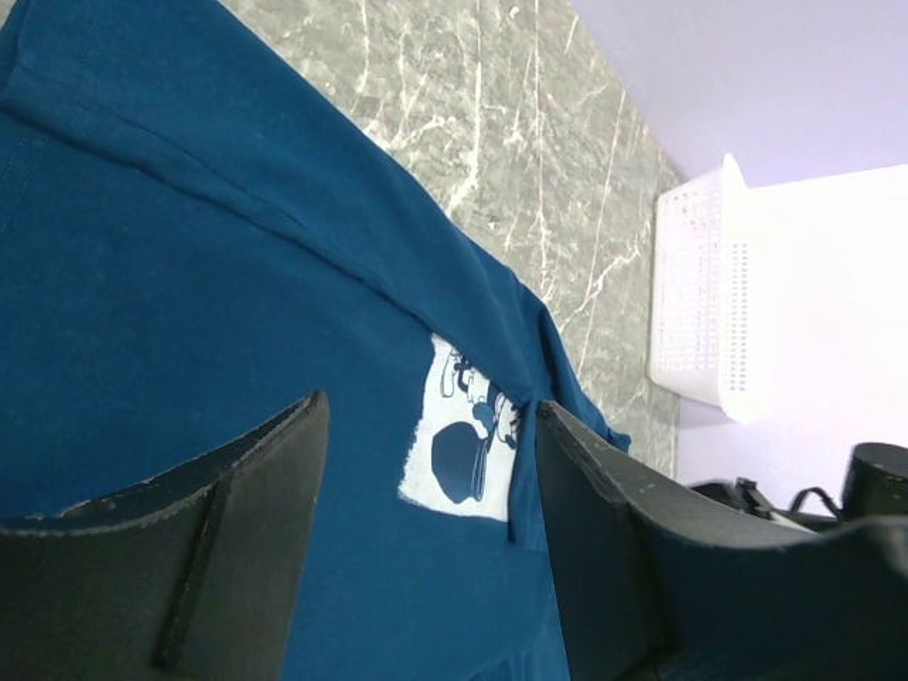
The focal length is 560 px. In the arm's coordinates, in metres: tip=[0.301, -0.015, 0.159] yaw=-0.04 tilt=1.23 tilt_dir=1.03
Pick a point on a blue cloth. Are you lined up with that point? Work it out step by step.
Blue cloth: pixel (219, 256)
Spot straight below the gripper: (167, 402)
Offset right in the picture ~ 0.019 m
Offset up in the picture ~ 0.068 m
Picture right, in the arm's axes = (cos(yaw), sin(yaw)) = (cos(-0.04), sin(-0.04)) = (0.999, -0.040)
Picture up, in the arm's axes = (-sin(yaw), cos(yaw)) = (0.040, 0.999)
Move = offset right * picture right + offset up * picture up = 0.019 * (0.999, -0.040) + 0.068 * (0.040, 0.999) = (0.022, 0.067) m
New position = tip + move = (0.301, -0.015) + (0.022, 0.067) = (0.323, 0.052) m
Length of the move = sqrt(0.022**2 + 0.067**2) = 0.071 m
Lined up (within 0.02 m)? 0.071 >= 0.02, so no
